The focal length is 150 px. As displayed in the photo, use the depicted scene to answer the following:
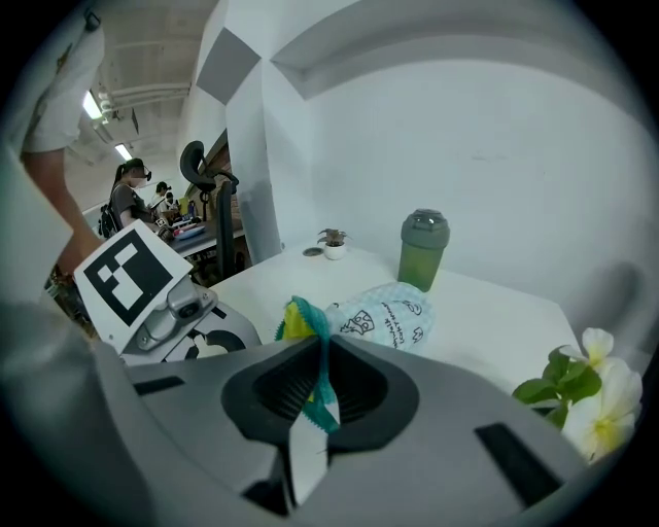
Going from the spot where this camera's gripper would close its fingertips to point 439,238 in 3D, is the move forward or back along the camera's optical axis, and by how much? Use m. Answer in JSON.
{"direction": "forward", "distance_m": 0.114}

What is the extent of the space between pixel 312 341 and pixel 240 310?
24.0 cm

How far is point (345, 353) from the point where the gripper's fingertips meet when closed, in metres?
0.03

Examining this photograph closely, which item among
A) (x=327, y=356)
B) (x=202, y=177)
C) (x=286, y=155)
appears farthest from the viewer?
(x=286, y=155)

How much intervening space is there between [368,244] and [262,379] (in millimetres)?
556

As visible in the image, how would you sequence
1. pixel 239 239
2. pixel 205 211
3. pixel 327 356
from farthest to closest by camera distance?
pixel 205 211 → pixel 239 239 → pixel 327 356

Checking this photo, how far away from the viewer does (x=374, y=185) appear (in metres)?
0.47

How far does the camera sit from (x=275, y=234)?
23.65 inches

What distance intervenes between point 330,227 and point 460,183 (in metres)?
0.49

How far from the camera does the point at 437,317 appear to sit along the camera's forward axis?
0.23m

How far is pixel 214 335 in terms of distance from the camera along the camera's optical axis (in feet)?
0.38

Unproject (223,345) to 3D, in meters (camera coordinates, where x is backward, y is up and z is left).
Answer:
(-0.123, -0.082, 0.102)

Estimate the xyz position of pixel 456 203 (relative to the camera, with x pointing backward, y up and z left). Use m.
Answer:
(-0.334, 0.155, -0.343)

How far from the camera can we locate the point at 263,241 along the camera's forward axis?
712 millimetres

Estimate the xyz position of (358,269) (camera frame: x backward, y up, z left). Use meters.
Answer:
(-0.386, -0.021, -0.075)

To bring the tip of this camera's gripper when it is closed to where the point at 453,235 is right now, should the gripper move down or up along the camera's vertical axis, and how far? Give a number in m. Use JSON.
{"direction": "up", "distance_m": 0.126}

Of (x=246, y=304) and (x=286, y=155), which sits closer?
(x=246, y=304)

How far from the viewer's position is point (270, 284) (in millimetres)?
348

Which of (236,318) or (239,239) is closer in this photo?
(236,318)

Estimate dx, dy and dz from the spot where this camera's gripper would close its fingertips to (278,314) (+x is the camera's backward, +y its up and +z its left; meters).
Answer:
(-0.156, -0.043, 0.083)

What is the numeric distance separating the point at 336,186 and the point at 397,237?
295 millimetres

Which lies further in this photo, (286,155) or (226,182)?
(286,155)

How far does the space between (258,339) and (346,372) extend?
10.4cm

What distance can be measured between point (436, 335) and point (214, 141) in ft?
5.30

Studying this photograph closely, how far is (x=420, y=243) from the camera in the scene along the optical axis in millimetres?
239

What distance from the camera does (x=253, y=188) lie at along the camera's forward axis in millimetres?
594

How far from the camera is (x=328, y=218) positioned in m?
0.64
